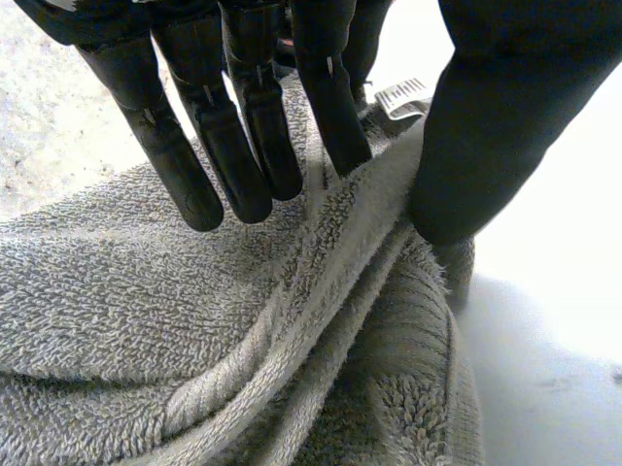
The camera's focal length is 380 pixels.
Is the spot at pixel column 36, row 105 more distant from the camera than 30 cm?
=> yes
